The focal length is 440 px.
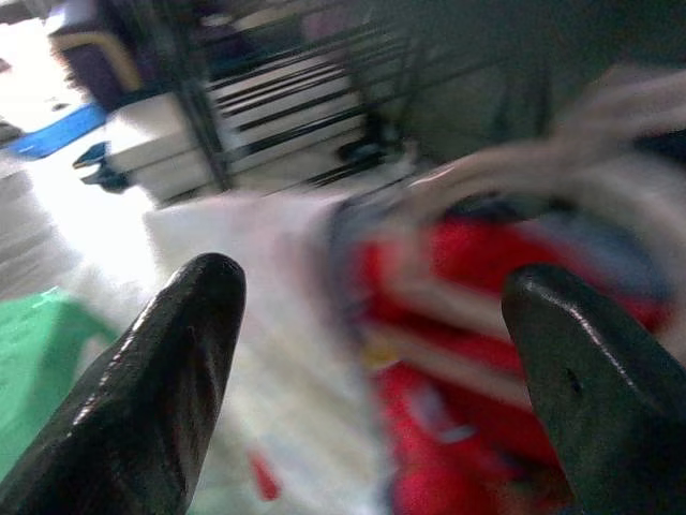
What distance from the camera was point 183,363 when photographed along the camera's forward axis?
0.065m

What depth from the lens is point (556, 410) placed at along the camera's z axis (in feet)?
0.260

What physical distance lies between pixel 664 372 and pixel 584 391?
13mm

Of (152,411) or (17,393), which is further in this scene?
(17,393)

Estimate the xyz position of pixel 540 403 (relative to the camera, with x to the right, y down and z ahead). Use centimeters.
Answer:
(3.8, 2.9, 8.5)

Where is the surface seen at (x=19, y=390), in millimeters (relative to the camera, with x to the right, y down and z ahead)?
(-400, 163, 525)

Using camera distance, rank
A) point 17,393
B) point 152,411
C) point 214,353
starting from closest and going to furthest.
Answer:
point 152,411
point 214,353
point 17,393

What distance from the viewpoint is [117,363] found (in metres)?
0.062

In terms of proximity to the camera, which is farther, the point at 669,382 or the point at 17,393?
the point at 17,393

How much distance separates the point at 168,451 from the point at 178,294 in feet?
0.085

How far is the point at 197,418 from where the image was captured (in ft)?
0.234

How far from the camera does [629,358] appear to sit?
64mm

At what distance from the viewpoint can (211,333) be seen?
0.254ft

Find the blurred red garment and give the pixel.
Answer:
(472, 255)

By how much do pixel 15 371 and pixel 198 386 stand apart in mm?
629

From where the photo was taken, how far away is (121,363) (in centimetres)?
6.2

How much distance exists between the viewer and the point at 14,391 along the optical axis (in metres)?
0.526
